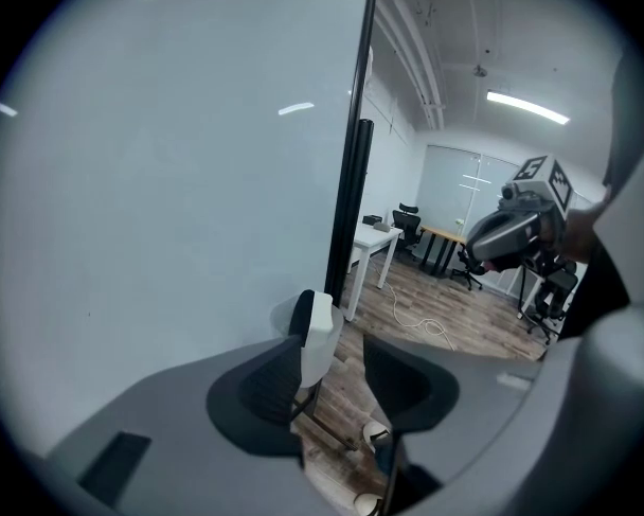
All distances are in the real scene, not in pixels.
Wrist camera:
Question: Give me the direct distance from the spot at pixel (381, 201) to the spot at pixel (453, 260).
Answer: about 6.3 ft

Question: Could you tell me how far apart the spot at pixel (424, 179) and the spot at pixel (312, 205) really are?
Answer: about 11.3 ft

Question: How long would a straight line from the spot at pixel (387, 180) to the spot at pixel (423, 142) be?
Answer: about 4.7 ft

